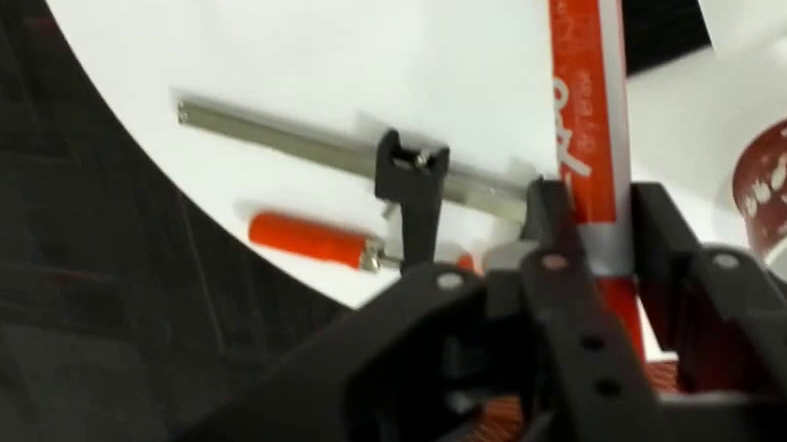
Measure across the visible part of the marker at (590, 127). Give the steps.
True size: about 1.6 cm
Edge pixels: (555, 130), (628, 125)
Size in the image = sqrt((628 - 555)^2 + (130 - 125)^2) = 73 px
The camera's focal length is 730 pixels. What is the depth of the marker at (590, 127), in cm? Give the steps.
Distance = focal length * true size / size in the image = 730 * 1.6 / 73 = 16.0 cm
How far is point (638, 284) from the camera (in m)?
0.161
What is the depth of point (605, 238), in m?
0.158
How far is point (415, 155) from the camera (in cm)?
46.1
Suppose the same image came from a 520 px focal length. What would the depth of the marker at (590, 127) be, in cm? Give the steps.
Distance = focal length * true size / size in the image = 520 * 1.6 / 73 = 11.4 cm
